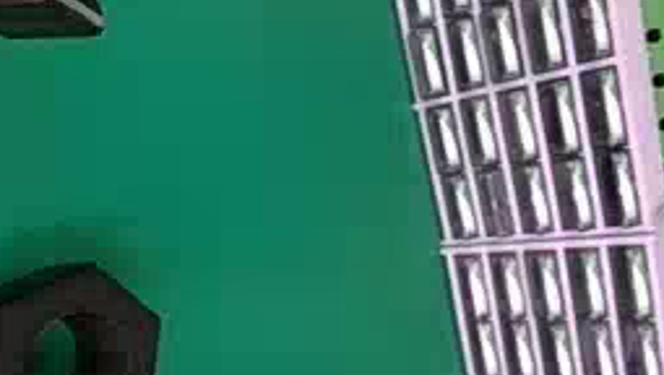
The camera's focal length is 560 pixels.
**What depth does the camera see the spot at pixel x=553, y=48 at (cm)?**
The camera is 53.1 centimetres from the spot at pixel x=553, y=48.

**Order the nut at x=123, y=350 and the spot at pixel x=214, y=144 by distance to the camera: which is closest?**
The nut at x=123, y=350, by the look of it.

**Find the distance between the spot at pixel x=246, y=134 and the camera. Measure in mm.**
Maybe 434 millimetres.

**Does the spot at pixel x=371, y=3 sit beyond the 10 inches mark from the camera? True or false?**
true

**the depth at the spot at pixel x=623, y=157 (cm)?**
It's roughly 51.1 centimetres from the lens.

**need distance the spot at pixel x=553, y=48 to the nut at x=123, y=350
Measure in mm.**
Just about 455 millimetres.

